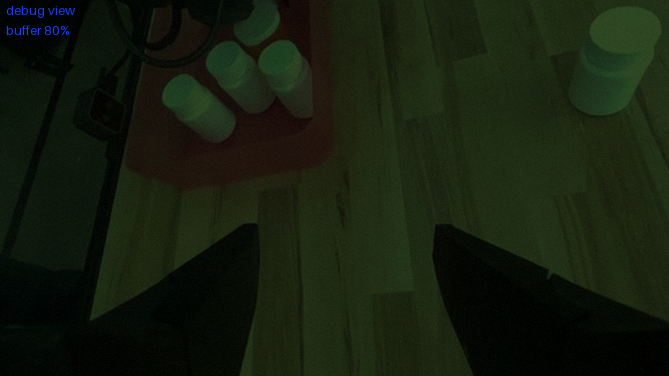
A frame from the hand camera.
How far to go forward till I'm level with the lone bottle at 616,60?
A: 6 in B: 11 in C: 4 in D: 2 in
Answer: A: 6 in
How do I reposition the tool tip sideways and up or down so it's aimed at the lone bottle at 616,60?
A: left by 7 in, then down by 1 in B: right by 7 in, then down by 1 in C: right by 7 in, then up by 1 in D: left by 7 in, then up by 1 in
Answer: C: right by 7 in, then up by 1 in
